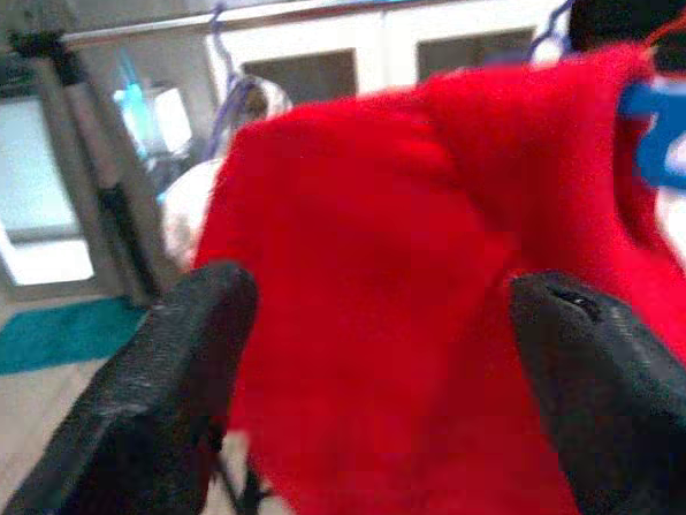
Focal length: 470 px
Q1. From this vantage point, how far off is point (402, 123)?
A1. 13.1 centimetres

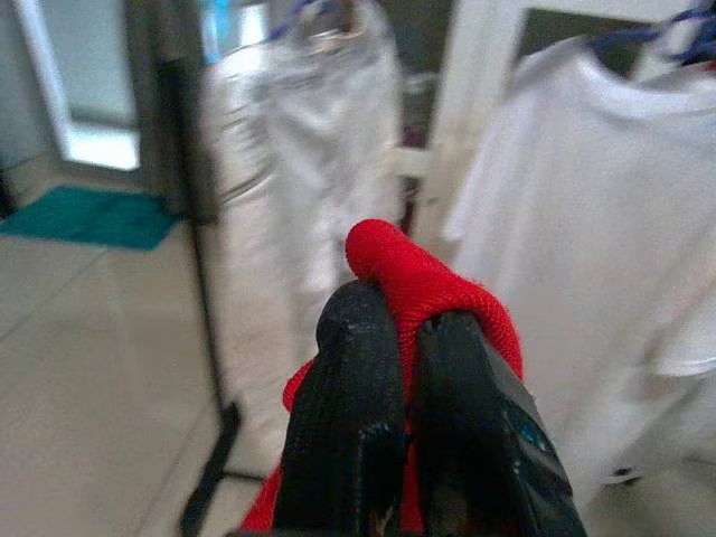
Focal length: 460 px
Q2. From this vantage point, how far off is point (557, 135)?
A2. 53.4 centimetres

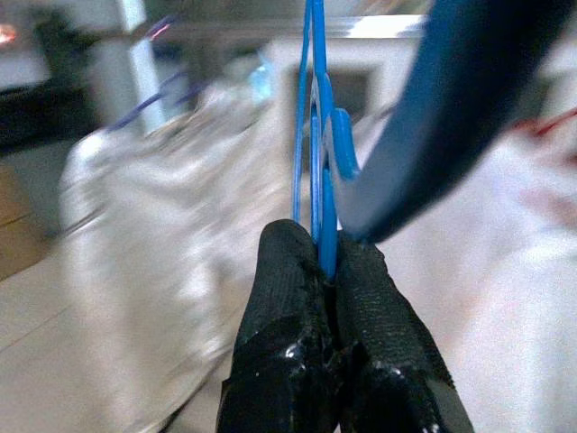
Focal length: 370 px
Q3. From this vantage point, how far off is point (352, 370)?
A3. 6.0 centimetres

